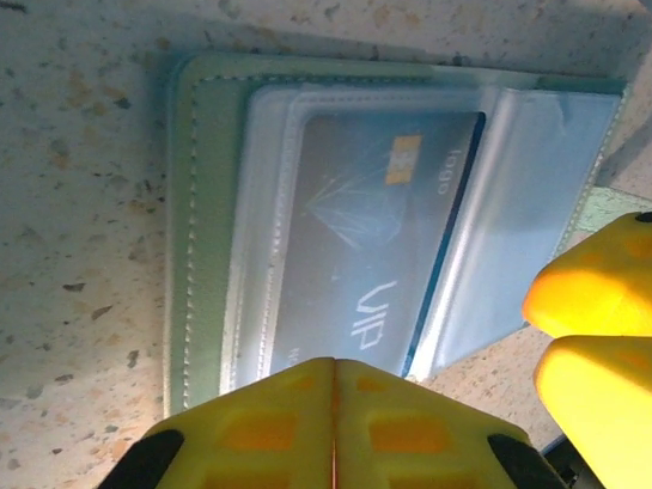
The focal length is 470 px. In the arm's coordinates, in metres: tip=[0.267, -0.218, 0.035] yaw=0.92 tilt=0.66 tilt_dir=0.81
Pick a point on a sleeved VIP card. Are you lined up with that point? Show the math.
Sleeved VIP card: pixel (375, 250)
Spot straight below the gripper: (292, 340)
Gap right in the image ≈ 0.022 m
Gap up in the image ≈ 0.016 m
Image right, in the arm's axes = (cos(yaw), sin(yaw)) = (cos(0.92), sin(0.92)) = (0.606, 0.796)
Image up, in the arm's axes = (-sin(yaw), cos(yaw)) = (-0.796, 0.606)
Move = gap right * image right + gap up * image up = 0.022 * (0.606, 0.796) + 0.016 * (-0.796, 0.606) = (0.001, 0.027) m
Goal = tip + move = (0.267, -0.218) + (0.001, 0.027) = (0.268, -0.191) m
Distance to move = sqrt(0.001^2 + 0.027^2) = 0.027 m
Lined up (within 0.02 m)? 0.027 >= 0.02, so no
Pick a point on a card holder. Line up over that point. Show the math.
Card holder: pixel (202, 238)
Spot straight below the gripper: (292, 340)
Gap right in the image ≈ -0.015 m
Gap up in the image ≈ 0.033 m
Image right, in the arm's axes = (cos(yaw), sin(yaw)) = (cos(0.92), sin(0.92)) = (0.606, 0.796)
Image up, in the arm's axes = (-sin(yaw), cos(yaw)) = (-0.796, 0.606)
Move = gap right * image right + gap up * image up = -0.015 * (0.606, 0.796) + 0.033 * (-0.796, 0.606) = (-0.035, 0.008) m
Goal = tip + move = (0.267, -0.218) + (-0.035, 0.008) = (0.232, -0.210) m
Distance to move = sqrt((-0.035)^2 + 0.008^2) = 0.036 m
Lined up before the move (within 0.02 m)? 0.036 >= 0.02, so no
